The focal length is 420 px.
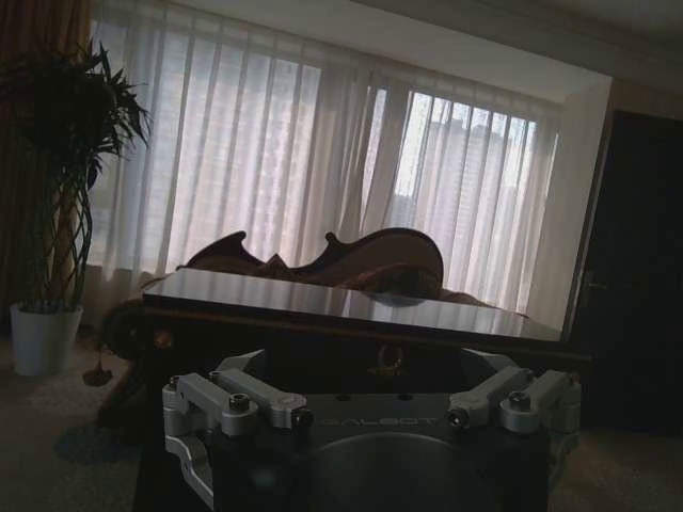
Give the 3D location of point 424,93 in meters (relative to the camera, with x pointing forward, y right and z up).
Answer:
(3.303, 0.637, 1.321)

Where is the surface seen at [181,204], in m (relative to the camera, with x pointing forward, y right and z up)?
(2.993, -1.149, 0.405)

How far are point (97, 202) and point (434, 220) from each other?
2.508 metres

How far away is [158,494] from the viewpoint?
3.145 ft

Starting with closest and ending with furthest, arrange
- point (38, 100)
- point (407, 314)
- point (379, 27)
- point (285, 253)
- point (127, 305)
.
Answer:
point (407, 314)
point (127, 305)
point (38, 100)
point (379, 27)
point (285, 253)

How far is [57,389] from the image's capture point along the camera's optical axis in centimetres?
205.9

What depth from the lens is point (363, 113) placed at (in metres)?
3.197

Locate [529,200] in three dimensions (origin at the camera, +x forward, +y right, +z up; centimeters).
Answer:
(361.1, 160.6, 52.6)

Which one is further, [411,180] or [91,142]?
[411,180]

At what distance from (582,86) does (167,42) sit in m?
2.840

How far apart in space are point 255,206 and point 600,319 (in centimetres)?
243.9

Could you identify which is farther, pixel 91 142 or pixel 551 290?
pixel 551 290

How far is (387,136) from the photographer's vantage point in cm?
328.1

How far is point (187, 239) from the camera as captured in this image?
9.935 feet

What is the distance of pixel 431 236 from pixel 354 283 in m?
1.212

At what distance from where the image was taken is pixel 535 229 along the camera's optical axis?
143.45 inches

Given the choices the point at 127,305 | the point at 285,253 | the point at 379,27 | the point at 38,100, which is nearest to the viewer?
the point at 127,305

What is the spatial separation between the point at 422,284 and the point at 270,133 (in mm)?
1568

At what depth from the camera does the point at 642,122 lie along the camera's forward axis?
8.248 feet

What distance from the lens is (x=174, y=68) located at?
9.447 feet

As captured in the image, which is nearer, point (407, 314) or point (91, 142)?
point (407, 314)

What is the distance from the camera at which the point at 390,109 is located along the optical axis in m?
3.260

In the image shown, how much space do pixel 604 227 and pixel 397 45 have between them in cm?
174.3
